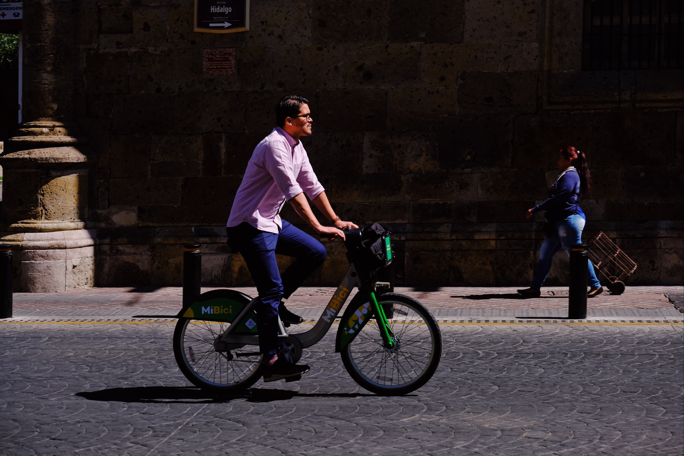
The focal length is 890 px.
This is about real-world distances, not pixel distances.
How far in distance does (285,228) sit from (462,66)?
6.54 metres

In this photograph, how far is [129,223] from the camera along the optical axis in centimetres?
1178

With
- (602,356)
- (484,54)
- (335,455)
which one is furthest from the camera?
(484,54)

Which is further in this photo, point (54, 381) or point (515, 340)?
point (515, 340)

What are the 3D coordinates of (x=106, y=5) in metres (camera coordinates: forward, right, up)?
(11.70, -3.10, 2.93)

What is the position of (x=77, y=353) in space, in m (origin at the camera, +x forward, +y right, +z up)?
(6.76, -2.01, -0.95)

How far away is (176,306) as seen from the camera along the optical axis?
9.62m

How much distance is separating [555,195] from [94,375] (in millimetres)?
5873

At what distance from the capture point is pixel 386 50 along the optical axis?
1142 centimetres

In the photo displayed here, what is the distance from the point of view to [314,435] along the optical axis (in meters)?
4.49

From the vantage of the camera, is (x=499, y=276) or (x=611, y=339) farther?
(x=499, y=276)

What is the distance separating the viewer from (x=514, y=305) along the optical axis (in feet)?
31.1

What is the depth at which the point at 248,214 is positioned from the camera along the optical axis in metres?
5.29

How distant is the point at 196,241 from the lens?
38.0 ft

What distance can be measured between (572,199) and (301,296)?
10.9ft

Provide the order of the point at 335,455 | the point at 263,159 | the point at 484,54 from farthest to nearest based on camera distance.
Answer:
1. the point at 484,54
2. the point at 263,159
3. the point at 335,455

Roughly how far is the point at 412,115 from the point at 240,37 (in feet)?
8.09

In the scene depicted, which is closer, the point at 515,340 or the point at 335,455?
the point at 335,455

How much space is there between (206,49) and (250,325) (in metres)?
6.95

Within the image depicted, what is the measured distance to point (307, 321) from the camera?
8352 millimetres

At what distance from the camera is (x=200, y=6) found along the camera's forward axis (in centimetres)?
1155

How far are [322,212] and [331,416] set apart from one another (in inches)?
47.8

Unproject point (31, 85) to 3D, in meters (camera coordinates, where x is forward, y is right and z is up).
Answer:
(11.62, -4.05, 1.86)
